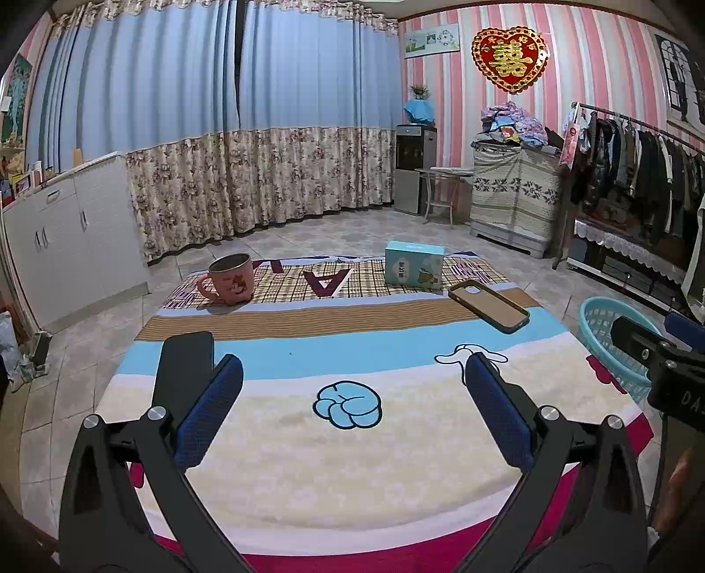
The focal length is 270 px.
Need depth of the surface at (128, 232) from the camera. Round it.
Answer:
4ft
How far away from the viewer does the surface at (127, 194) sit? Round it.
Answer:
4ft
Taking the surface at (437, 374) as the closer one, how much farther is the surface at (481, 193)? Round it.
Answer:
6ft
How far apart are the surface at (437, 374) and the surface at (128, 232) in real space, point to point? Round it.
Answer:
6ft
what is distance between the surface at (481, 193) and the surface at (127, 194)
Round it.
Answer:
9ft
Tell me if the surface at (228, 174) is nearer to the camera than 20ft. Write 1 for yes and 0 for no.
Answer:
1
